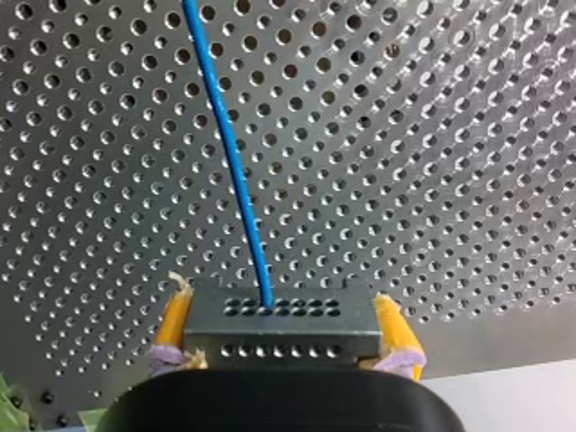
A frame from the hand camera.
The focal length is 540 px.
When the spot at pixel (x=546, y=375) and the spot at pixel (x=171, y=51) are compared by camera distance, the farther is the spot at pixel (x=546, y=375).
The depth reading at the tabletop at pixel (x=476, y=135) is 14 inches.
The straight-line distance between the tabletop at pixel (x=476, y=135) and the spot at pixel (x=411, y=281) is 5 inches.
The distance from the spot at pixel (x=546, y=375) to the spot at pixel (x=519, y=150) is 9 inches.
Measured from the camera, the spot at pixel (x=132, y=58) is 13 inches away.
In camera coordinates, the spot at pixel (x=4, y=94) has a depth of 13 inches.
